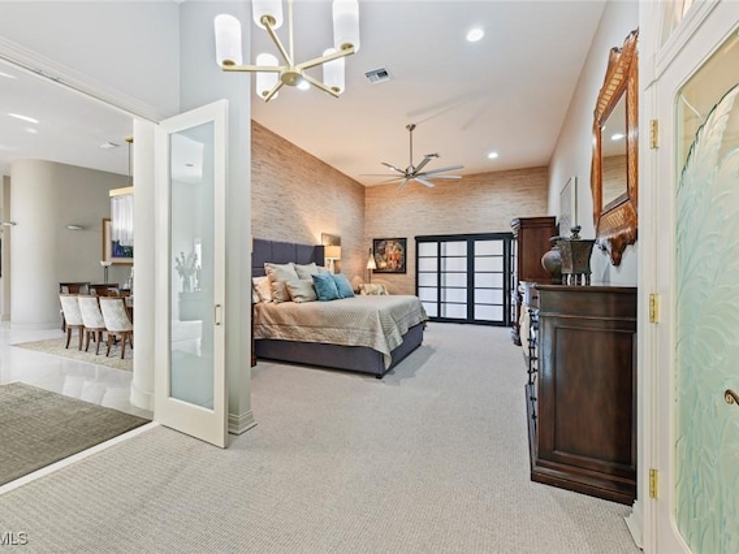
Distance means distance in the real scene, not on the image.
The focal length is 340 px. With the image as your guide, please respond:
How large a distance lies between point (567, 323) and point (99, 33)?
343cm

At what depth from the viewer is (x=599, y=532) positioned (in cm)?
166

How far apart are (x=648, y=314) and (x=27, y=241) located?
948cm

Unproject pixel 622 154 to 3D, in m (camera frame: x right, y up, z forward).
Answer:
(1.67, 0.82, 2.36)

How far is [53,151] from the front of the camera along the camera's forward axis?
20.0 ft

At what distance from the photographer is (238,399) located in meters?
2.53

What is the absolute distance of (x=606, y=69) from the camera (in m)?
2.78

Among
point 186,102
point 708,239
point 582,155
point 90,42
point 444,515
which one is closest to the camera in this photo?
point 708,239

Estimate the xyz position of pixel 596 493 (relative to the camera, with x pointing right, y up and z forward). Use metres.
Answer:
(1.22, -1.17, 1.92)

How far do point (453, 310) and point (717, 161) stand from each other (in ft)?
23.8

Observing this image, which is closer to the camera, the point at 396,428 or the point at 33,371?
the point at 396,428

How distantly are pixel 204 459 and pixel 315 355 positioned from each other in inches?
80.7

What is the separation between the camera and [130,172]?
739 cm

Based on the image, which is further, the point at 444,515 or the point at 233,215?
the point at 233,215

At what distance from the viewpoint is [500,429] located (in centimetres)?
268

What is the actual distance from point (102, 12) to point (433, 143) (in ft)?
15.9

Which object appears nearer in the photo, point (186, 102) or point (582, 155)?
point (186, 102)

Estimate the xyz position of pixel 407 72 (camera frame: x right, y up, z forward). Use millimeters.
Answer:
(408, 2250, 3794)

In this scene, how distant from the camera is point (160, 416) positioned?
8.65ft

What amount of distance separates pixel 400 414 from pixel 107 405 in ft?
8.73

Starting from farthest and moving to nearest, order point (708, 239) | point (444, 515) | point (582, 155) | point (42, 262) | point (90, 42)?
point (42, 262) > point (582, 155) > point (90, 42) > point (444, 515) > point (708, 239)

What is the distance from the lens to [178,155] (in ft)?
8.45

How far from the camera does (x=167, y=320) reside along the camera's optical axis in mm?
2588
